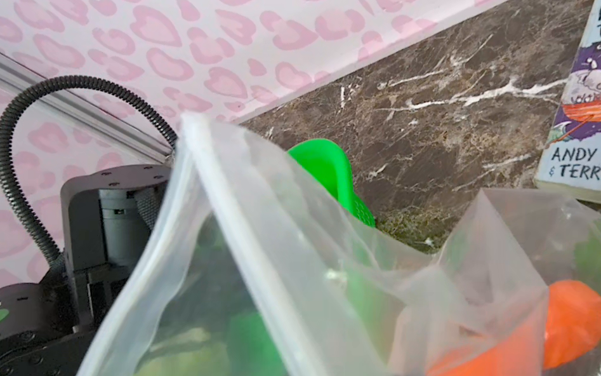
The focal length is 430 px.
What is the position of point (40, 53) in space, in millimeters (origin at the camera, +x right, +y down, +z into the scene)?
(-416, -214, 816)

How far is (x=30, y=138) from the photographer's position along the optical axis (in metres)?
0.87

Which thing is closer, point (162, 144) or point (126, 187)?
point (126, 187)

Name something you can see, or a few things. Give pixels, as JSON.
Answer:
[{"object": "carrot", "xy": [572, 321]}]

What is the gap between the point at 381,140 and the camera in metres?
0.51

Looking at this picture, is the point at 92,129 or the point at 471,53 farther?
the point at 92,129

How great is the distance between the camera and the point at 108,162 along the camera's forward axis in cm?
94.7

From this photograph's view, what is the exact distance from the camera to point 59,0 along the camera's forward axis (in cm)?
69.9

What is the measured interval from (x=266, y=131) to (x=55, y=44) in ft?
1.19

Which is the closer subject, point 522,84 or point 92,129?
point 522,84

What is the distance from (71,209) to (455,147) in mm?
325

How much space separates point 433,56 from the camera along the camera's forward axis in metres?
0.50

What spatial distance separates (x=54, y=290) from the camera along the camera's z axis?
346mm

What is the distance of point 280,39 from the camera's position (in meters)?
0.65

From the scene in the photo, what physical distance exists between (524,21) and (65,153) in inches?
32.47

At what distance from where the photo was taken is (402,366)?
0.11 metres

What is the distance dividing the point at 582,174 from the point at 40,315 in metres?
0.38

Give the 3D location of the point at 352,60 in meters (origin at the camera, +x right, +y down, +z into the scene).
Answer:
(0.080, -0.177, 0.624)
